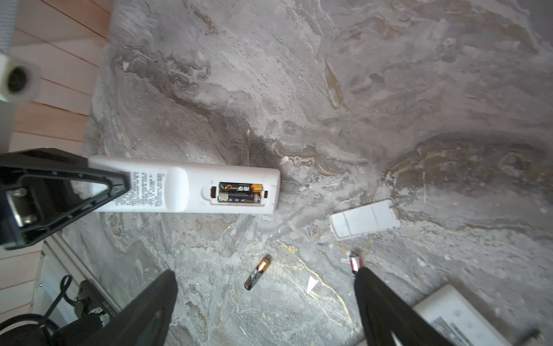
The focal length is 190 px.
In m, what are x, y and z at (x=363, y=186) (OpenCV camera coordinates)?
(0.101, 0.016, 0.195)

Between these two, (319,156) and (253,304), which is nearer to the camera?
(319,156)

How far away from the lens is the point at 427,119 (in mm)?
176

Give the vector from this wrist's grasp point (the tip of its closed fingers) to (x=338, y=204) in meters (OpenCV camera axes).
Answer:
(0.080, -0.016, 0.110)

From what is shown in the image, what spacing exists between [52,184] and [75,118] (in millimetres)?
454

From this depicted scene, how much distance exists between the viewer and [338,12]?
215 millimetres

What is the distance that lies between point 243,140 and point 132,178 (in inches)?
5.17

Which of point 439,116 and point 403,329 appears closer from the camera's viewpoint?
point 403,329

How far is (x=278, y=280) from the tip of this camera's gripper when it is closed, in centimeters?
15.2

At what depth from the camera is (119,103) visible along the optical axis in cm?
38.9

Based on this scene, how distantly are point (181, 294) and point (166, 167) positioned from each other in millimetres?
209

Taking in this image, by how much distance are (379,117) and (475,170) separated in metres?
0.09

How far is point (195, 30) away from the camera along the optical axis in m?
0.31

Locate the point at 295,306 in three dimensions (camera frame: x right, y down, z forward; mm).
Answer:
(35, 144, 217)

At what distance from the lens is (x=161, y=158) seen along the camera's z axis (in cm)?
32.6

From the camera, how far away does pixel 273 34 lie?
0.815ft

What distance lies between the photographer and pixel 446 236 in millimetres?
166

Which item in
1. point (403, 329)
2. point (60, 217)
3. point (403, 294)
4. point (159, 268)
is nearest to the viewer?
point (403, 329)

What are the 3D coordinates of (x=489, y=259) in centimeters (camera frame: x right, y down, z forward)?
(18.1, 6.7, 15.5)

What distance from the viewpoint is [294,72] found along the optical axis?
0.766 feet

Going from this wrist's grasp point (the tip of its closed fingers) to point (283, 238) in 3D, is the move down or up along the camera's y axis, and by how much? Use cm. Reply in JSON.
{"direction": "down", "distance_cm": 2.5}

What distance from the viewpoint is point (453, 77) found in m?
0.17

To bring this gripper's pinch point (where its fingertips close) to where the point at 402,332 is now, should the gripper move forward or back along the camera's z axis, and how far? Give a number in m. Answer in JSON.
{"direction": "back", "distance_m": 0.031}

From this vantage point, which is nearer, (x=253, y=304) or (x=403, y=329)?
(x=403, y=329)

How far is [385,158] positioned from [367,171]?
2.0 cm

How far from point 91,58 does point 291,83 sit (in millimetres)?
534

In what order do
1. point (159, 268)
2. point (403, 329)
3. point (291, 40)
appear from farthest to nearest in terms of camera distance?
1. point (159, 268)
2. point (291, 40)
3. point (403, 329)
